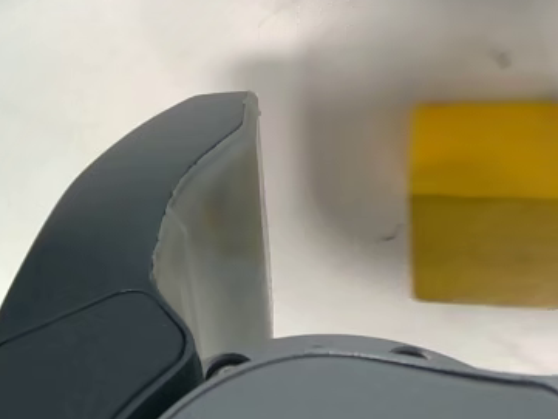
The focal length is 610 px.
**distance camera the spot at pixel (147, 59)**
approximately 0.182 metres

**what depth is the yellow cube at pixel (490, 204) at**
approximately 0.144 metres

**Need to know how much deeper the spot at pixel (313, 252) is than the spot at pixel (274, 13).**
approximately 0.066 metres

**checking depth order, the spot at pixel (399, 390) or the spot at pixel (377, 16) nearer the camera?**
the spot at pixel (399, 390)

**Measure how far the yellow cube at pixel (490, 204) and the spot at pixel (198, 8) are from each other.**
approximately 0.094 metres

